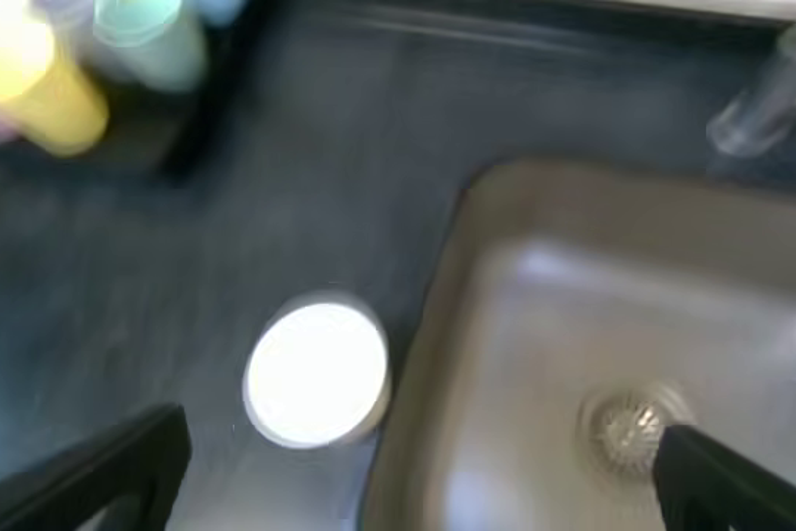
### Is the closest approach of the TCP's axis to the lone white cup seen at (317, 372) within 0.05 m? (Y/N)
N

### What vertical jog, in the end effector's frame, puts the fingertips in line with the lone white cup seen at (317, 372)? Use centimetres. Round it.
down by 10 cm

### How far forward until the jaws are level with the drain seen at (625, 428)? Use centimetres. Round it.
16 cm

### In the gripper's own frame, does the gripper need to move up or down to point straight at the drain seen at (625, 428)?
down

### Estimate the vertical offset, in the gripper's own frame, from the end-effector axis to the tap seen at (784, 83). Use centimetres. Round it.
up by 3 cm

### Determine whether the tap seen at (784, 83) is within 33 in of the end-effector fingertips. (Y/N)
Y

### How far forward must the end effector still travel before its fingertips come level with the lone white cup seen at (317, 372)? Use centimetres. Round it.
14 cm

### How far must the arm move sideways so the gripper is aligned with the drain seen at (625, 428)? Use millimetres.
right by 131 mm

